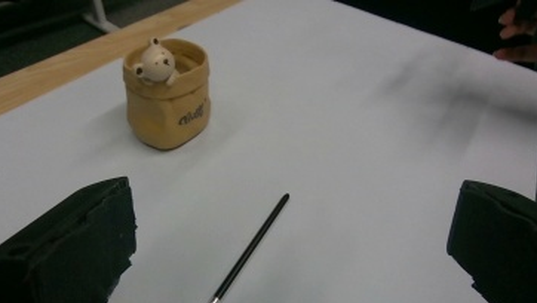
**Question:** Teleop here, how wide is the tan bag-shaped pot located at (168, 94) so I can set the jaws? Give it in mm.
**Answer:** around 74 mm

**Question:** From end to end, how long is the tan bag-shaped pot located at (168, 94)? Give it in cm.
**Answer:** around 10.7 cm

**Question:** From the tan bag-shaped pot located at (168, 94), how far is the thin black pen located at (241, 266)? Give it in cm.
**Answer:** around 15.6 cm

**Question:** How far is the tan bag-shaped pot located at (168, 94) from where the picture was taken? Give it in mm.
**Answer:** around 275 mm

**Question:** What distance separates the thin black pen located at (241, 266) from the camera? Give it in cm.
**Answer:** around 24.6 cm

